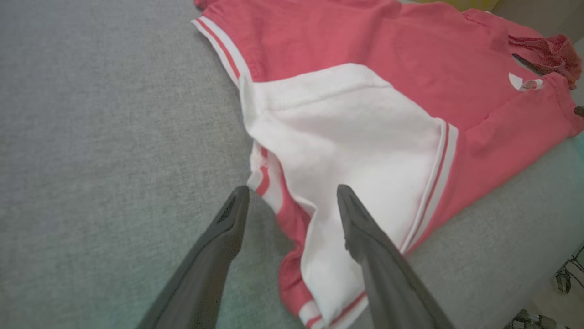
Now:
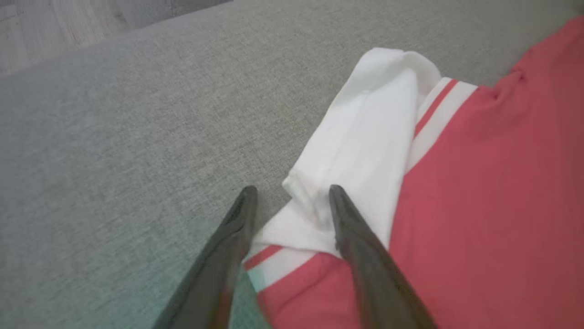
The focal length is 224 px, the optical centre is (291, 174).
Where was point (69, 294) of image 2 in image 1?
out of view
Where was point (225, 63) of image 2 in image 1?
out of view
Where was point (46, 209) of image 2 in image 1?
out of view
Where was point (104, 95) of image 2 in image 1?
out of view
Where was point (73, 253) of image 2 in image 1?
out of view
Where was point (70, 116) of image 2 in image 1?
out of view
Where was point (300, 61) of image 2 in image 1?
out of view
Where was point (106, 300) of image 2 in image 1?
out of view
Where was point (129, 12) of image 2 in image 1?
out of view
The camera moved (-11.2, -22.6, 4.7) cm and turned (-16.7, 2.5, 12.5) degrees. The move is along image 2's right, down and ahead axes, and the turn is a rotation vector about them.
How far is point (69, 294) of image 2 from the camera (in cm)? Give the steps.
Same point in image 1: out of view, so can't triangulate
Depth by eye: about 8.3 cm
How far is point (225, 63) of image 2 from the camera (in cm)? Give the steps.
Same point in image 1: out of view, so can't triangulate
Depth by eye: about 13.6 cm
